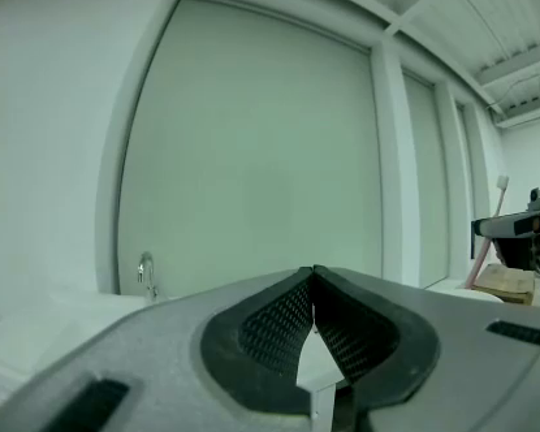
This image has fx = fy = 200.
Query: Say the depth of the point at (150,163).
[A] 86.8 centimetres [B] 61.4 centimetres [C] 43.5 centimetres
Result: [A] 86.8 centimetres
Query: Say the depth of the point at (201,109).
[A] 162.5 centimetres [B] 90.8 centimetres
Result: [B] 90.8 centimetres
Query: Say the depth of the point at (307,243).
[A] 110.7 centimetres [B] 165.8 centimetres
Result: [A] 110.7 centimetres
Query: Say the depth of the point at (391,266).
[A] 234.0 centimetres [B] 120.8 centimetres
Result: [B] 120.8 centimetres
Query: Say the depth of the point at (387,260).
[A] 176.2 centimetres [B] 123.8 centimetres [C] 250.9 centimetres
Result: [B] 123.8 centimetres
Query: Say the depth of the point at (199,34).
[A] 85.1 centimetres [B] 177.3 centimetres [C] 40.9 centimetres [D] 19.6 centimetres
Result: [A] 85.1 centimetres
